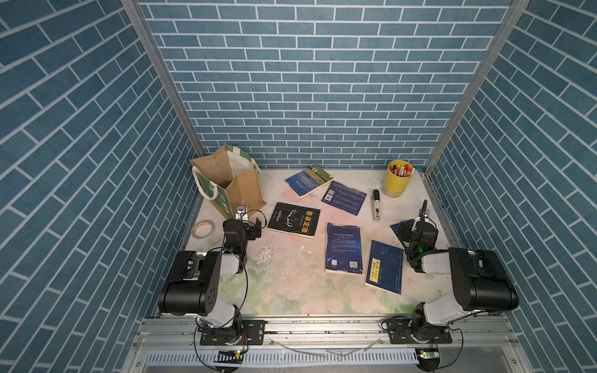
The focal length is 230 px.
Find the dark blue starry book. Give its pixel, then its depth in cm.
(343, 247), 94.7 cm
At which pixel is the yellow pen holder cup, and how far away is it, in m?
(394, 185), 1.070 m
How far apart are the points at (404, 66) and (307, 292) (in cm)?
91.7
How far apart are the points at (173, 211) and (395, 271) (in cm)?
92.4
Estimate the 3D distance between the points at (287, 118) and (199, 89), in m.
0.378
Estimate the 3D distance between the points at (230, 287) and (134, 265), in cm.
31.4
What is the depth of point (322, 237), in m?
0.978
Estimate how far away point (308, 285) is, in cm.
85.2
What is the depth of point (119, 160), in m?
0.677
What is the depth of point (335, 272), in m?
0.877
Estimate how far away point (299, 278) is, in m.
0.866
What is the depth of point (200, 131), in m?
1.088
